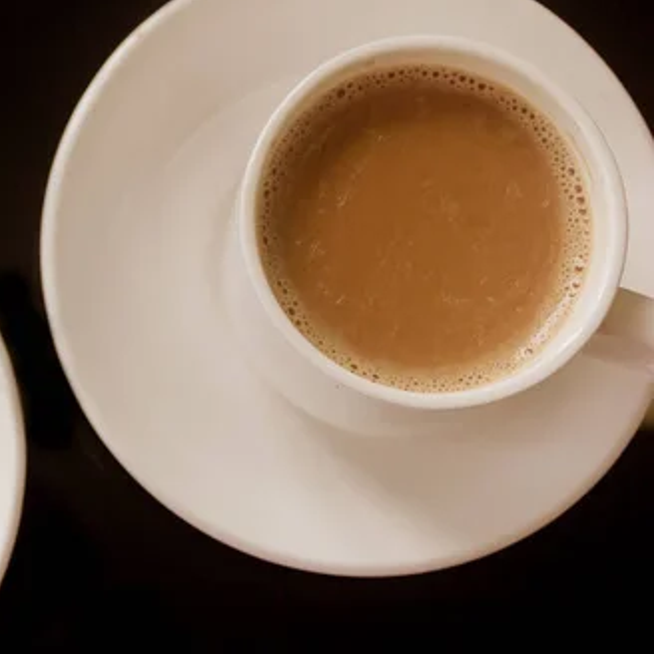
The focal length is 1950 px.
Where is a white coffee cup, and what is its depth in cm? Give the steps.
Location: (601, 212)
Endpoints: (294, 88), (653, 347)
Size in pixels = sqrt((653 - 294)^2 + (347 - 88)^2) = 443 px
Real size ≈ 9.3 cm
Distance from the camera = focal length * real size / size in pixels = 1950 * 9.3 / 443 = 40.9 cm
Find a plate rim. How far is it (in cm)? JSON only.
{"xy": [52, 238], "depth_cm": 42.6}
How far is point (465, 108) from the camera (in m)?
0.427
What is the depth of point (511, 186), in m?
0.431
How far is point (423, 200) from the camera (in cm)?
42.7
